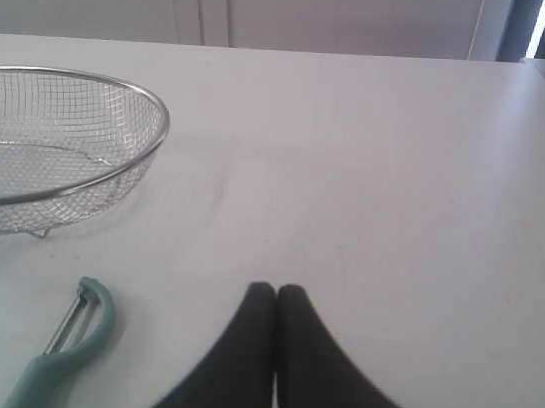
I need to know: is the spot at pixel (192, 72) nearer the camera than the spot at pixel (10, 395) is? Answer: nope
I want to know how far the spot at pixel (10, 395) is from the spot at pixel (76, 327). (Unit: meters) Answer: approx 0.052 meters
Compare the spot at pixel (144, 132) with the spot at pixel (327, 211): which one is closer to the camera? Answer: The spot at pixel (327, 211) is in front.
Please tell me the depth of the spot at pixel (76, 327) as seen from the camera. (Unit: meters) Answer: 0.293 meters, roughly.
